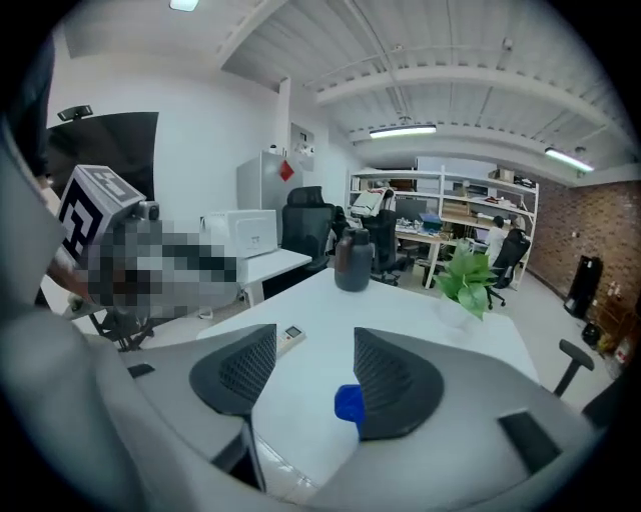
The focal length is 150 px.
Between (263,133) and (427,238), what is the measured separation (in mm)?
2422

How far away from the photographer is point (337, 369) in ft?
0.82

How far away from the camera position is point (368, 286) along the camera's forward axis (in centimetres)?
56.4

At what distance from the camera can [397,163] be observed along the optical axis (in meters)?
3.41

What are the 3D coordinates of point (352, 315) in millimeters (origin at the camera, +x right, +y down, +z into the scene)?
(100, 178, 408)

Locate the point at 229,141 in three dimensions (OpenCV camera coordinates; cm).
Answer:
(-89.6, -115.4, 121.7)

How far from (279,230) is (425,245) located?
267.8 centimetres

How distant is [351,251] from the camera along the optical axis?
1.517 ft

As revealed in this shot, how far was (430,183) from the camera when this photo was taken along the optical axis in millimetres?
3231

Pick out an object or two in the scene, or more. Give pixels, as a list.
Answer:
- cloth (348, 403)

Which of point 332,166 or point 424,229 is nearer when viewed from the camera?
point 424,229

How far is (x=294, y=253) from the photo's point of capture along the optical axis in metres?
0.90

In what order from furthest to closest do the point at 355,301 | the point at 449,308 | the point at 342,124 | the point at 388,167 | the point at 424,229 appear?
the point at 388,167 > the point at 342,124 > the point at 424,229 > the point at 355,301 > the point at 449,308

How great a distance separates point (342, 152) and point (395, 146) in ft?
3.89

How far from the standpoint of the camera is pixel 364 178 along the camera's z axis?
310.0 centimetres

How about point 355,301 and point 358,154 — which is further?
point 358,154

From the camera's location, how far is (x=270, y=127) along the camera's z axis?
150.5cm

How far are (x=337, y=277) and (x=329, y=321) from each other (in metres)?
0.19
